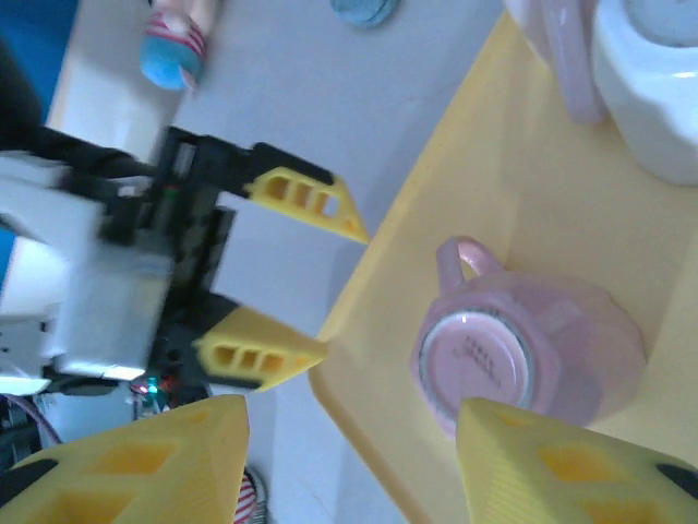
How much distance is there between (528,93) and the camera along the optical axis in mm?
269

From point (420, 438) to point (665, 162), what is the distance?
220 mm

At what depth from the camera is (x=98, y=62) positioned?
57.8cm

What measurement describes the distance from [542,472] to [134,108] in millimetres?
726

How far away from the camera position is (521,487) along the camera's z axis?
0.062 metres

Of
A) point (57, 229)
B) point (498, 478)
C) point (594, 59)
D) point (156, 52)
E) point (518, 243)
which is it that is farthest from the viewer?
point (156, 52)

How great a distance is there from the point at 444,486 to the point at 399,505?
3.7cm

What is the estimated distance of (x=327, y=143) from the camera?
392mm

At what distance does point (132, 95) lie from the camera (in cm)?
63.0

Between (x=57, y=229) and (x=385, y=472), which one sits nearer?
(x=57, y=229)

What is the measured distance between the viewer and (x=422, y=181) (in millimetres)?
315

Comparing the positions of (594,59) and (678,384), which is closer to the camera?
(594,59)

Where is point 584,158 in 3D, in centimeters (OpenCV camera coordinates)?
(13.6, -5.9, 24.4)

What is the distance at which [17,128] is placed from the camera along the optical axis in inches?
6.56

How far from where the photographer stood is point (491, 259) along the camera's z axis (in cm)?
26.0

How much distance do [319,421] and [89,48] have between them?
56.1 centimetres

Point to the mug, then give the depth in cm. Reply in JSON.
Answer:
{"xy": [513, 360], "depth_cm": 15.3}

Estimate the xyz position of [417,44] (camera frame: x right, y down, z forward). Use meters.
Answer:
(0.055, -0.170, 0.333)
